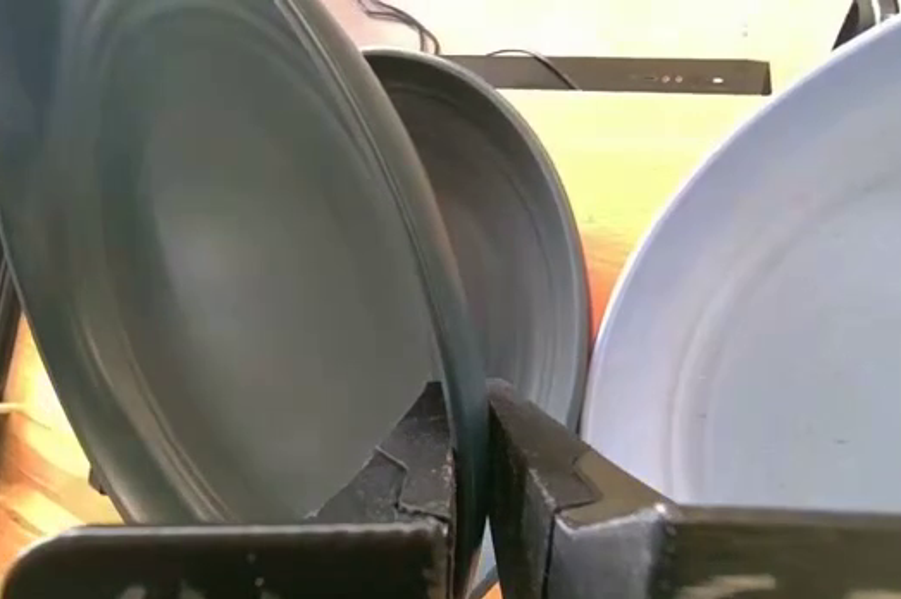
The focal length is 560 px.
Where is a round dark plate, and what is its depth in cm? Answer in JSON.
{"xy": [493, 174], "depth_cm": 17.1}
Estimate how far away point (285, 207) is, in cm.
14.5
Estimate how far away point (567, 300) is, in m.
0.150
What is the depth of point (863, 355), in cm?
13.4
